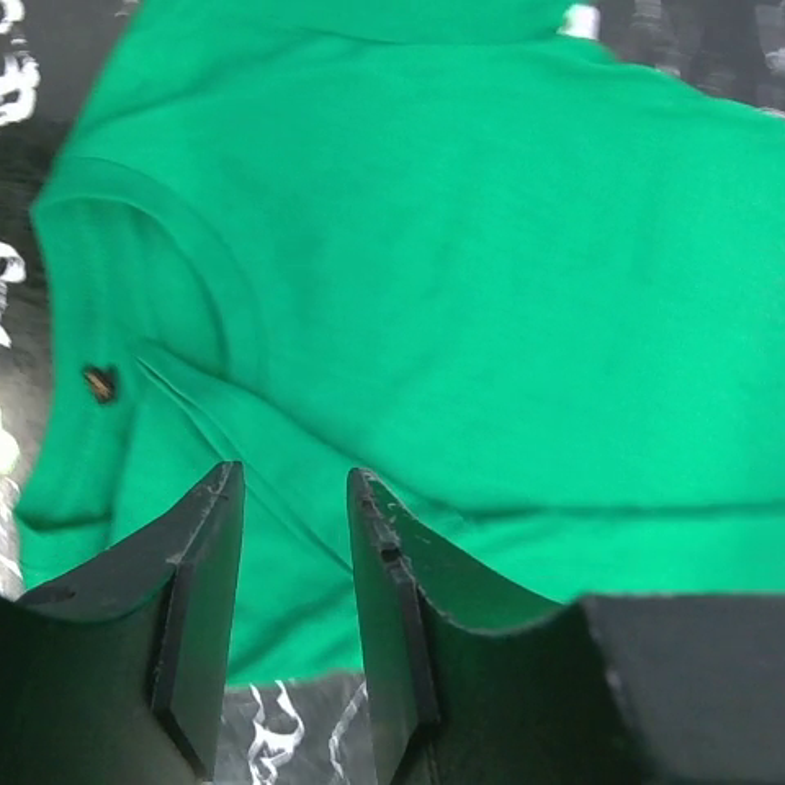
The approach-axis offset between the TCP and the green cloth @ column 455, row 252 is 7.5 in.
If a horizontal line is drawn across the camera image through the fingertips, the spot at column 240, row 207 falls above it.
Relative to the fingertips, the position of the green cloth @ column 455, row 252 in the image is higher.
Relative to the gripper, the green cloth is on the right.
